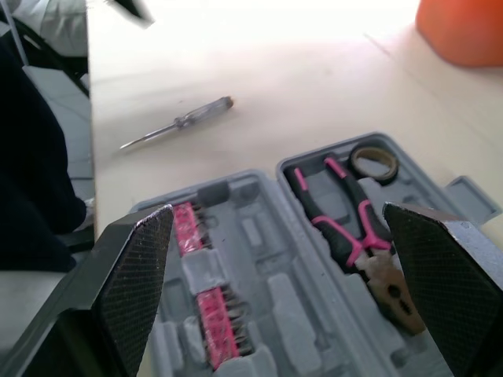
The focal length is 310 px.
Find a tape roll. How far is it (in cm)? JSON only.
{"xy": [372, 151], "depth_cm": 28.8}
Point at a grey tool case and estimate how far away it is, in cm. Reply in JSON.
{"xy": [313, 320], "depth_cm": 20.5}
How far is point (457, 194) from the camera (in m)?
0.25
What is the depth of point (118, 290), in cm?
6.1
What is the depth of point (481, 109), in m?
0.34
